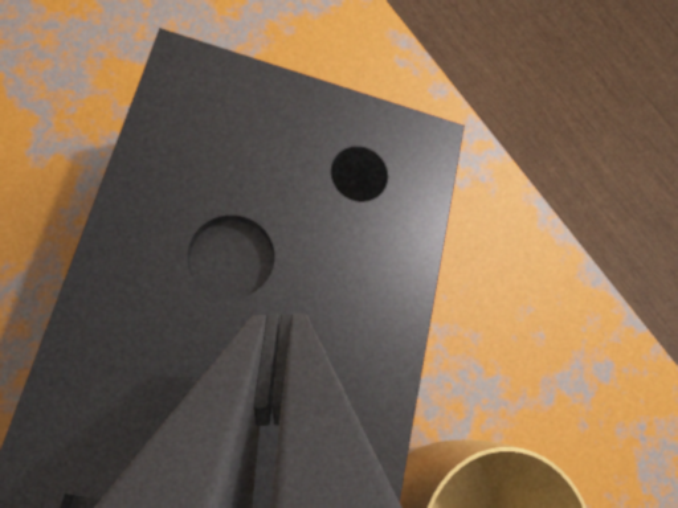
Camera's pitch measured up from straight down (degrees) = 17°
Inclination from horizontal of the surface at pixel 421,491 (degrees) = 87°
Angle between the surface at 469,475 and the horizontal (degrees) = 0°
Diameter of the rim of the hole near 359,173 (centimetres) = 2 cm
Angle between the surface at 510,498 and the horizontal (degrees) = 78°
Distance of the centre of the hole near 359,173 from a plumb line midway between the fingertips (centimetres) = 6 cm
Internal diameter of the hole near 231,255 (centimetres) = 3 cm
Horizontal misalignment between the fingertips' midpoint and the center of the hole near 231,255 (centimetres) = 3 cm
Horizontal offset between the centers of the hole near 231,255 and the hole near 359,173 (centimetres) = 5 cm
